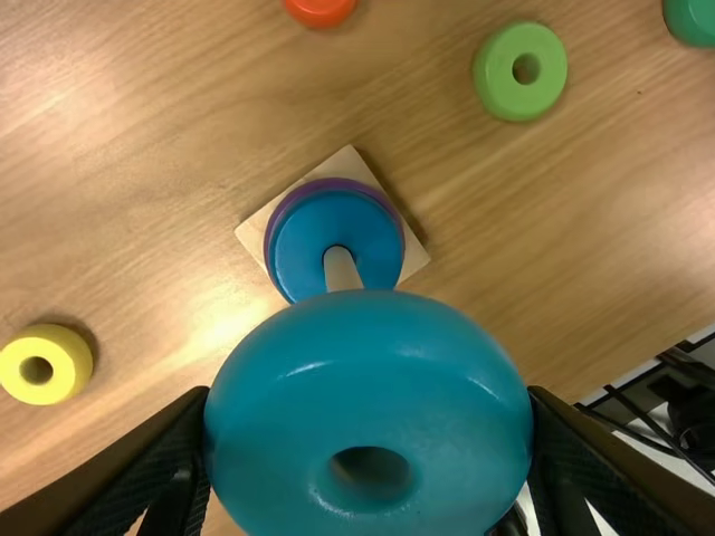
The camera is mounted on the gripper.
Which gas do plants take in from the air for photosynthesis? Carbon dioxide
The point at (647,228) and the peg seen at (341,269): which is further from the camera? the point at (647,228)
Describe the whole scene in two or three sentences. Two dark gripper fingers hold a glossy teal ring in the foreground. Below it, on a wood-grain surface, a peg on a square wooden base carries a blue ring above a purple one. A yellow ring, a light green ring and partly visible orange and green pieces are scattered around it.
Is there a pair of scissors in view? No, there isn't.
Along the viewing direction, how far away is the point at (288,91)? about 10.0 inches
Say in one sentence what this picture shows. A gripper holds a large teal ring above a wooden surface, where a peg on a square base already has blue and purple rings on it.
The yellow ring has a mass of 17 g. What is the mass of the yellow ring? The yellow ring has a mass of 17 g.
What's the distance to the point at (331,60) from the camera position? about 9.9 inches
